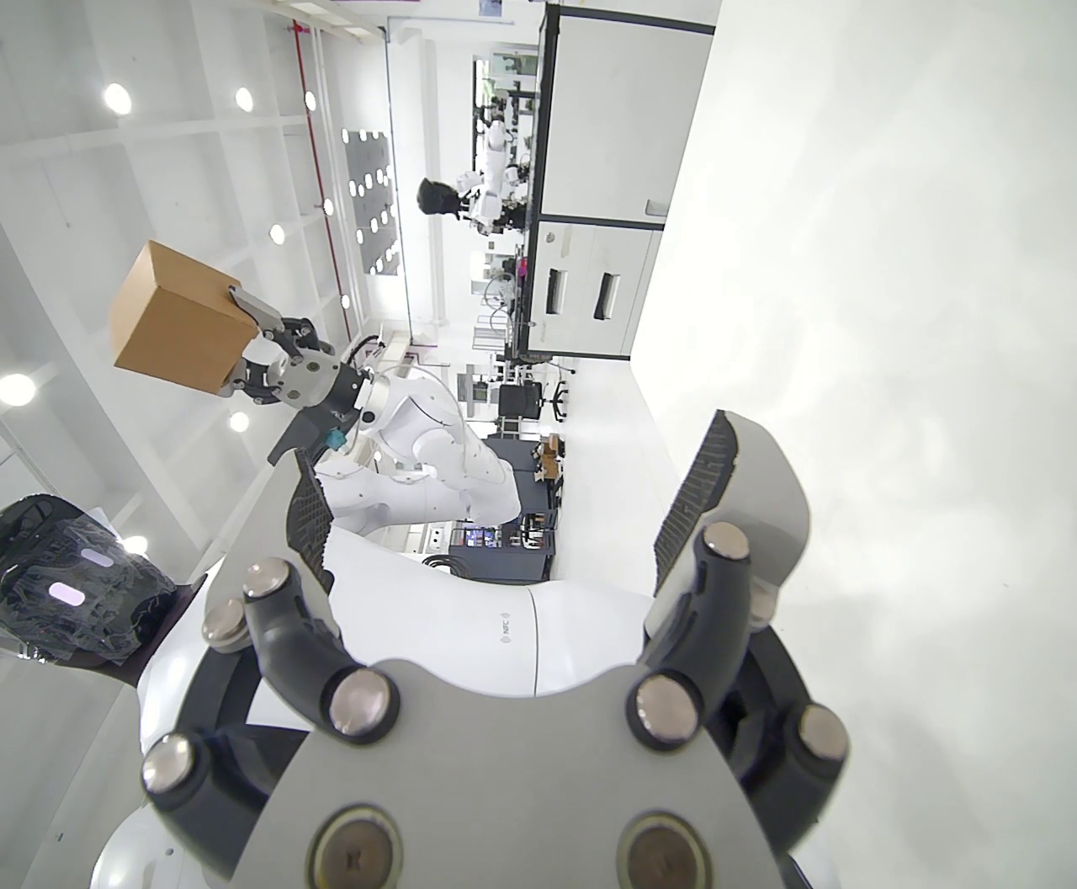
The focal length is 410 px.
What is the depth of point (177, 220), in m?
4.00
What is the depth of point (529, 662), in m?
0.47
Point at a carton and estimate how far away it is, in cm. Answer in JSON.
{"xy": [172, 321], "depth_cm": 32.1}
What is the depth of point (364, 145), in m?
5.81
